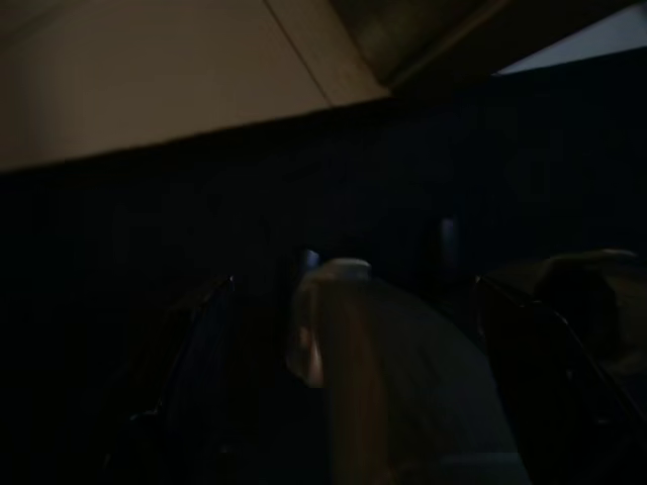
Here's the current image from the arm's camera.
the spot at (529, 147) distance to camera (inches) ... 31.0
straight-line distance the spot at (529, 147) to the spot at (347, 83) (inches) ... 15.9
the spot at (401, 70) vs the spot at (618, 392) nearer ... spot at (618, 392)
distance from camera to the spot at (286, 49) (inches) ... 24.2
the spot at (347, 83) vs the spot at (381, 471) farther ... spot at (347, 83)
